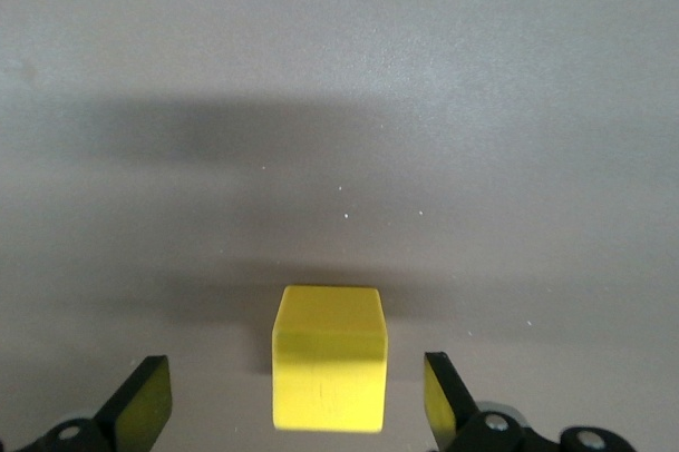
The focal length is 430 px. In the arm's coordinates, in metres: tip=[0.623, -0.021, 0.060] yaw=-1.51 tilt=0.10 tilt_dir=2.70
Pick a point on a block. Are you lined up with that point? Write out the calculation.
Block: pixel (329, 337)
Spot straight below the gripper: (304, 326)
Offset right in the image ≈ 0.012 m
Offset up in the image ≈ -0.004 m
Image right, in the arm's axes = (cos(yaw), sin(yaw)) = (cos(-1.51), sin(-1.51)) = (0.061, -0.998)
Image up, in the arm's axes = (-sin(yaw), cos(yaw)) = (0.998, 0.061)
Move = offset right × image right + offset up × image up = 0.012 × (0.061, -0.998) + (-0.004) × (0.998, 0.061) = (-0.003, -0.012) m
Target = tip + move = (0.623, -0.021) + (-0.003, -0.012) = (0.620, -0.033) m
Distance to move = √((-0.003)² + (-0.012)²) = 0.012 m
Lined up (within 0.02 m)? 0.012 < 0.02, so yes
